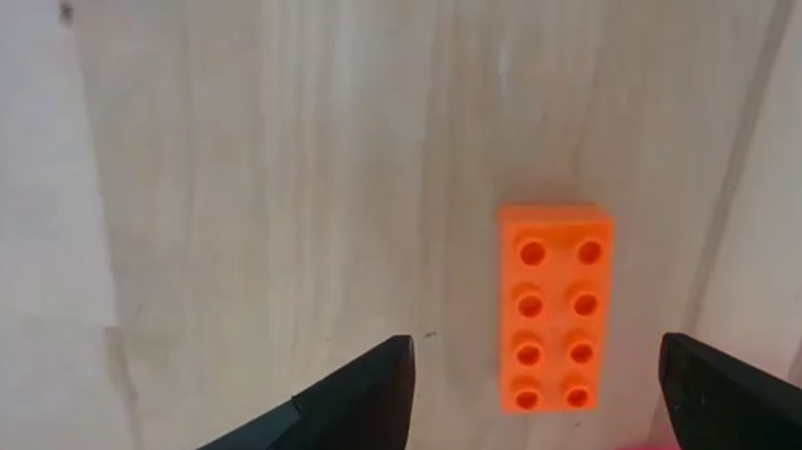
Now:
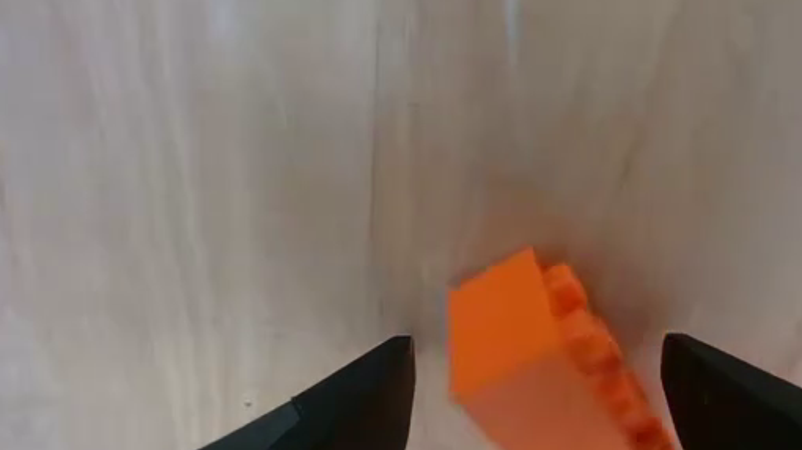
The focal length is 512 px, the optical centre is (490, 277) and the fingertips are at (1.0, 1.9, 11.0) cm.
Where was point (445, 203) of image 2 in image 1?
[467, 186]
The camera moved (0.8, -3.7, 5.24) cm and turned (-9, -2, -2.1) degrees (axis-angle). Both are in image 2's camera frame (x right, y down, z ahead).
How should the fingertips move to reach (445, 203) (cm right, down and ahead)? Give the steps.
Match in image 1: (467, 186)
Lens distortion: small
With the camera's turn undone = (467, 186) rotated by (9, 2, 2.1) degrees = (489, 100)
Shift in y = 100 - 203 = -103 px
Pixels from centre = 100 - 277 = -177 px
Depth = (focal length · move down - pixels from centre · move ahead) / shift = (512 · (-3.7) - (-177) · 5.24) / (-103) = (-1894.4 - (-927.48)) / (-103) = -966.92 / (-103) = 9.4 cm
Right of the camera = (x - centre x) · depth / focal length = (445 - 490) · 9.4 / 512 = -0.8 cm
Down from the camera = (y - centre y) · depth / focal length = (203 - 277) · 9.4 / 512 = -1.4 cm
Offset = (right, down, depth) - fingertips = (-0.8, -1.4, 9.4) - (1.0, 1.9, 11.0) = (-1.8, -3.3, -1.6) cm
Between the fingers? no
